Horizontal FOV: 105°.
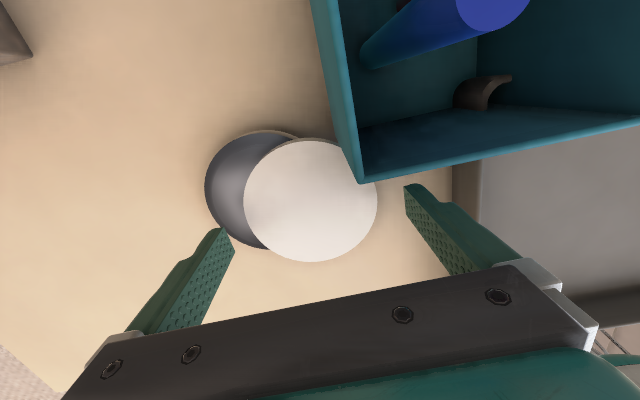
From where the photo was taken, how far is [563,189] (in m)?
0.188

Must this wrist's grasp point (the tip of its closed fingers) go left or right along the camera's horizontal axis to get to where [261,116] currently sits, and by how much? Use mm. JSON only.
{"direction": "left", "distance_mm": 37}

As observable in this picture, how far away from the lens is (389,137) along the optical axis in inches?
4.92

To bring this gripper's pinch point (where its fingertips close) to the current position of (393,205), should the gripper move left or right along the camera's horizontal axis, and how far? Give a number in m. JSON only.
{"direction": "right", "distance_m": 0.063}

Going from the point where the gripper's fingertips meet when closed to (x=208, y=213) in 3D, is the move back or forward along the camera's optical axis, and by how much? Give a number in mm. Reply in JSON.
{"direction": "forward", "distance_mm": 47}

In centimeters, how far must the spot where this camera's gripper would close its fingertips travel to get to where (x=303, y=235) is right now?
2.4

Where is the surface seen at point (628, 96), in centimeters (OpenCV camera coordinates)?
(10.2, -3.4, 8.1)

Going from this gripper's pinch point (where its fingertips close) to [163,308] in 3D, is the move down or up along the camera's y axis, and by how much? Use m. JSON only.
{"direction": "down", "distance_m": 0.030}

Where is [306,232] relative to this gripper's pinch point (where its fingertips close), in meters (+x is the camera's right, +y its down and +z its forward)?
(-0.006, 0.010, 0.018)

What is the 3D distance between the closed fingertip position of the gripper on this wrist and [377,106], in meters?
0.084

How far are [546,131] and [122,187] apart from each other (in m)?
0.252

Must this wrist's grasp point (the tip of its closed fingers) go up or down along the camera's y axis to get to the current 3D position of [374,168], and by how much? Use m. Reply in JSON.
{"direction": "up", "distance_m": 0.024}

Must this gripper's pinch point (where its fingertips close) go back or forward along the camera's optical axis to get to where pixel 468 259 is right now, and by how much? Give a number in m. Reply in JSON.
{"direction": "back", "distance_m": 0.069}

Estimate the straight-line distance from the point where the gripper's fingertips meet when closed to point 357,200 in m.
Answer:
0.032

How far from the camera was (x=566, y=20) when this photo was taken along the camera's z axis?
0.312ft

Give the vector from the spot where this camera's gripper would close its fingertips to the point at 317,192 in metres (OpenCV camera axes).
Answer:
(0.002, -0.017, 0.006)

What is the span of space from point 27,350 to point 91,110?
0.286 meters

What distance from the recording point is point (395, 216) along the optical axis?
204 mm

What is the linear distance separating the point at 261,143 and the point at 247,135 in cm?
1.1

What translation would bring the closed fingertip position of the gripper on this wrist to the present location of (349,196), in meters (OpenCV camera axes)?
(0.022, -0.015, 0.007)
